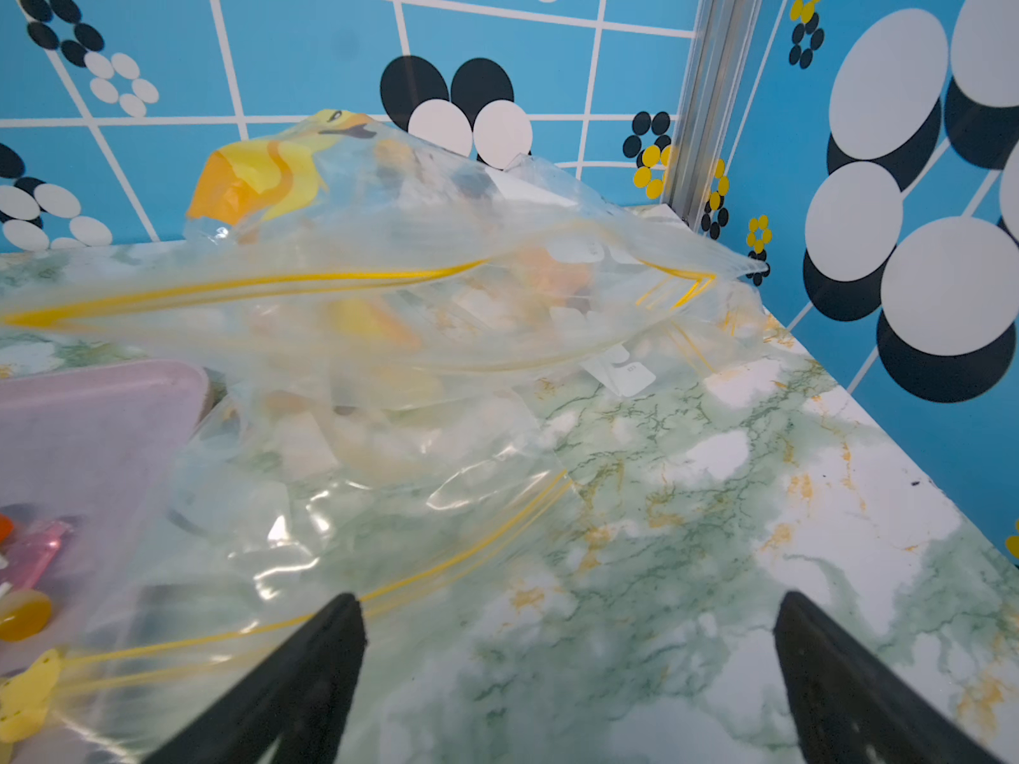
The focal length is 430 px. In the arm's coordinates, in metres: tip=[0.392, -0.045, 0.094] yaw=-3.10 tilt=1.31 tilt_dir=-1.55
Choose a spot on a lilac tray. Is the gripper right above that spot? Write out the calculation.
Lilac tray: pixel (102, 449)
Spot straight below the gripper: (542, 713)
Error right in the picture: about -0.212 m
Error up in the picture: about 0.089 m
Picture right, in the arm's axes = (cos(yaw), sin(yaw)) = (cos(-3.10), sin(-3.10)) = (-0.999, -0.042)
Picture up, in the arm's axes = (-sin(yaw), cos(yaw)) = (0.042, -0.999)
Move = error right * picture right + error up * picture up = -0.212 * (-0.999, -0.042) + 0.089 * (0.042, -0.999) = (0.216, -0.080) m
Goal = tip + move = (0.392, -0.045) + (0.216, -0.080) = (0.608, -0.125) m
Length of the move = sqrt(0.216^2 + (-0.080)^2) = 0.230 m
Lined up (within 0.02 m)? 0.230 >= 0.02, so no
